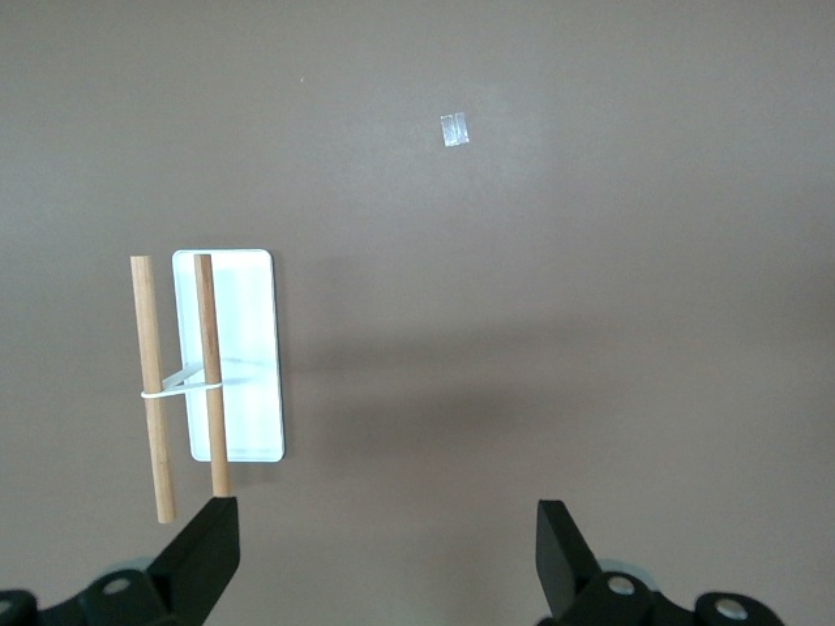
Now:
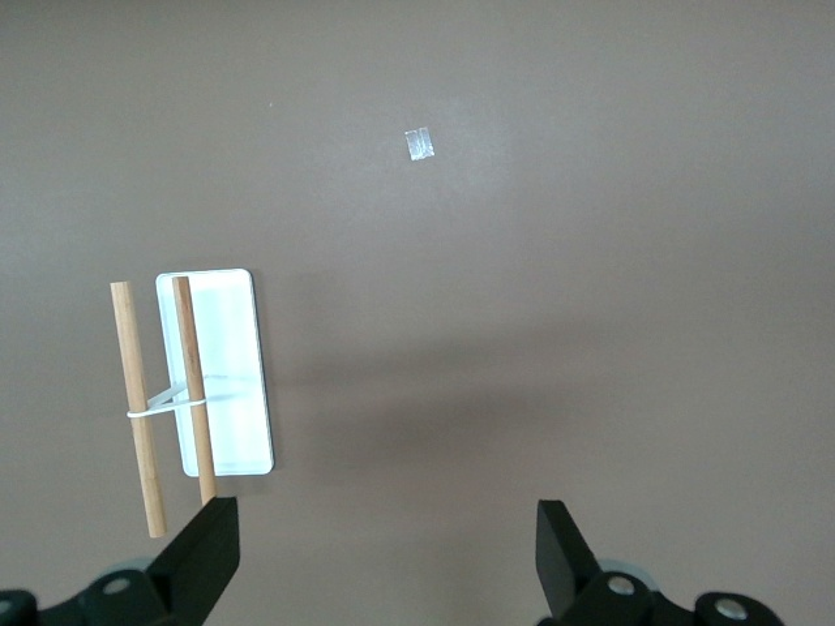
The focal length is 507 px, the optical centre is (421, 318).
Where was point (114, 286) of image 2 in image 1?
[134, 260]
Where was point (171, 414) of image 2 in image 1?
[182, 397]
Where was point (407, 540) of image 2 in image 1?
[417, 536]
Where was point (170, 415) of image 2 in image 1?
[180, 398]
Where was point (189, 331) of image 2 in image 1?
[209, 312]
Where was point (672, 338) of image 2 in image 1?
[701, 343]
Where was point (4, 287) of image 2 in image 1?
[14, 256]
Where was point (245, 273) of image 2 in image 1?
[266, 254]
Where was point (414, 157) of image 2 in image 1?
[448, 143]
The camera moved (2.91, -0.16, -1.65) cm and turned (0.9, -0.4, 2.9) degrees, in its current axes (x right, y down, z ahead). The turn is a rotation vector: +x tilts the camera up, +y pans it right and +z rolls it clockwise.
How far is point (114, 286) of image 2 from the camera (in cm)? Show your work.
Match in image 1: (134, 260)
Lens distortion: small
With the camera's turn undone = (134, 260) rotated by (-0.9, 0.4, -2.9) degrees = (137, 283)
Disparity in x = 137 - 114 = 23 px
Pixels from centre = 137 - 421 = -284 px
Depth = (focal length × move right - pixels from centre × move ahead) / disparity = (507 × 2.91 - (-284) × (-1.65)) / 23 = (1475.37 - 468.6) / 23 = 1006.77 / 23 = 43.8 cm
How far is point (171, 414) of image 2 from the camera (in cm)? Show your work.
Match in image 1: (182, 397)
Lens distortion: small
With the camera's turn undone = (182, 397) rotated by (-0.9, 0.4, -2.9) degrees = (190, 417)
Disparity in x = 190 - 171 = 19 px
Pixels from centre = 190 - 421 = -231 px
Depth = (focal length × move right - pixels from centre × move ahead) / disparity = (507 × 2.91 - (-231) × (-1.65)) / 19 = (1475.37 - 381.15) / 19 = 1094.22 / 19 = 57.6 cm
